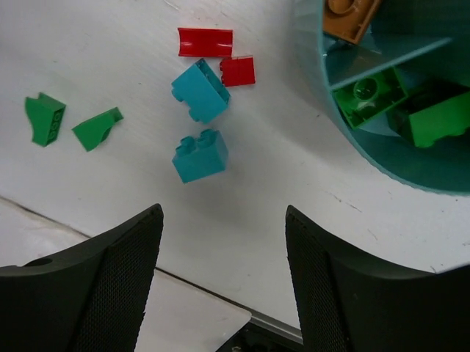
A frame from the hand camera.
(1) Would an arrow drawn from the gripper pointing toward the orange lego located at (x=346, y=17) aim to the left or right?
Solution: right
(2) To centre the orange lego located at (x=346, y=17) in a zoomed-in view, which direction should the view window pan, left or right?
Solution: right
